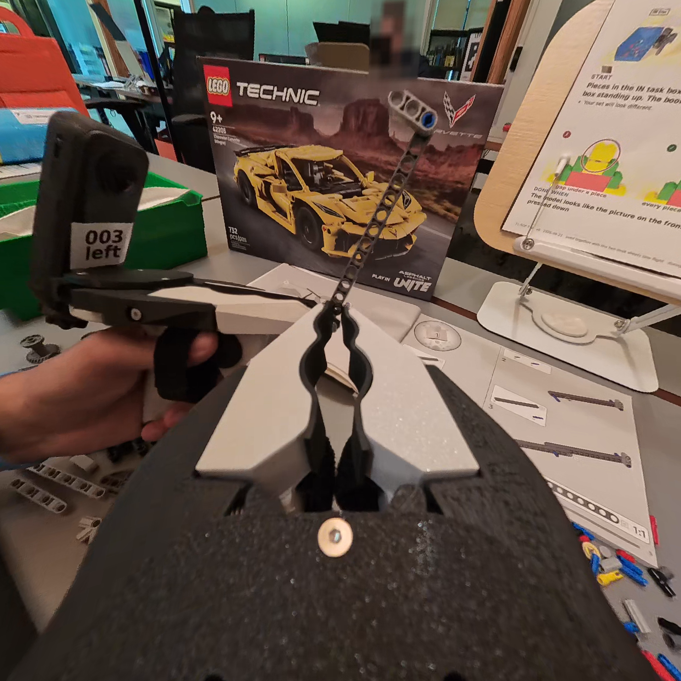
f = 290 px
depth of the surface at x=315, y=368

4.1 inches

between the surface at x=327, y=447 and the surface at x=166, y=16 which is further from camera

the surface at x=166, y=16

Check if the surface at x=672, y=73 is closer to camera than the surface at x=636, y=302. Write 1 for yes and 0 for no.

1

What's the distance from my viewpoint to the surface at x=507, y=394?

13.0 inches

Does the surface at x=165, y=413 lie beyond 6 inches of the camera? Write 1 for yes and 0 for no.

1

In the actual world, the surface at x=166, y=16 is how far from the surface at x=507, y=394?

279.2 inches

I need the actual distance from the surface at x=327, y=447 to the surface at x=636, y=302, not the on-screen one.

85.8 inches

